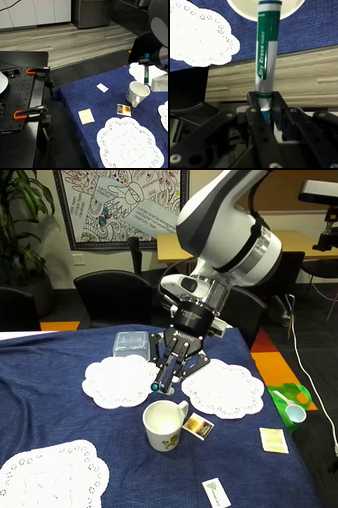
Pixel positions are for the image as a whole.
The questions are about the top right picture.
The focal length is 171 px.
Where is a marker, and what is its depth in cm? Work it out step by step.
Position in the image: (266, 51)
Edges: (255, 59), (275, 61)
Apparent span = √((275 - 255)² + (61 - 59)²) = 20 px
Actual span ≈ 1.6 cm
Depth = focal length · actual span / apparent span = 171 · 1.6 / 20 = 13.7 cm
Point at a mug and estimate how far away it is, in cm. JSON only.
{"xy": [242, 9], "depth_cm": 23.8}
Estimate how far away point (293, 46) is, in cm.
39.2
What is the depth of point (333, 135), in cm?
10.9
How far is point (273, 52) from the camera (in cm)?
14.0
